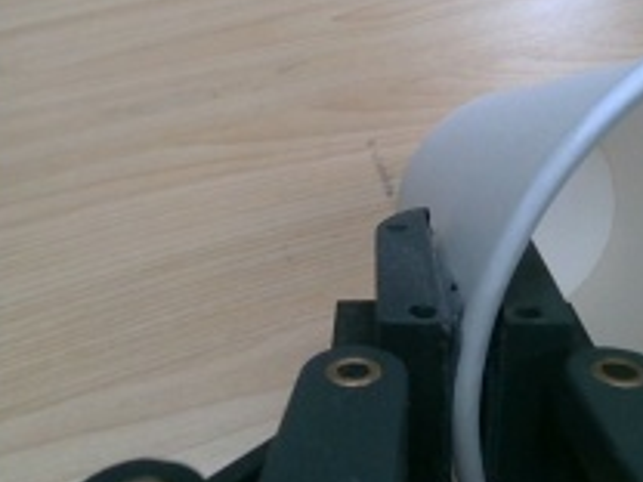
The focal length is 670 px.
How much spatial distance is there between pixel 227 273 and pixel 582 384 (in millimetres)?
177

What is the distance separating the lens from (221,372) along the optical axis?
0.216m

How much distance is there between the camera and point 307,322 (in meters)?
0.223

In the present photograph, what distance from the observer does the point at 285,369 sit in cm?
21.4

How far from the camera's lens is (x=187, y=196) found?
0.846 feet

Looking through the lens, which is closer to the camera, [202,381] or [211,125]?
[202,381]

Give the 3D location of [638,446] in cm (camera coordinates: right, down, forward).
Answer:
(2.9, 1.9, 5.9)

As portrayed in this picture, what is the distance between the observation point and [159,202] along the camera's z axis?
0.842 feet

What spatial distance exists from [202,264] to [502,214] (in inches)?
6.71

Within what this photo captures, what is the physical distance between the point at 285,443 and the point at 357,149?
8.26 inches

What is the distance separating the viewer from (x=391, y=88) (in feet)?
0.930

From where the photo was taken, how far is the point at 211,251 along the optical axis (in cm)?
24.2

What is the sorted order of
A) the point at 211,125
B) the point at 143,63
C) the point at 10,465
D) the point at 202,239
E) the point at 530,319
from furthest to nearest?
the point at 143,63
the point at 211,125
the point at 202,239
the point at 10,465
the point at 530,319

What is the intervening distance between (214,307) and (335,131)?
3.51 inches

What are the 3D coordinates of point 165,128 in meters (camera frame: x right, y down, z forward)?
(-0.063, -0.046, 0.280)

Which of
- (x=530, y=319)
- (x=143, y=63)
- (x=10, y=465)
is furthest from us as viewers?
(x=143, y=63)

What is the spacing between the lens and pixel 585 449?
6.6 cm

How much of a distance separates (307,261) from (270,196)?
33 millimetres

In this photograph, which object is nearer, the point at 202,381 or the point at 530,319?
the point at 530,319

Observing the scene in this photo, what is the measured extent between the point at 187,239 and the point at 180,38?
11.5cm

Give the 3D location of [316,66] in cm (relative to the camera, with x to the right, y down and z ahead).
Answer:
(-0.2, -7.7, 29.5)

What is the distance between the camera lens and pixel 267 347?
0.718 feet
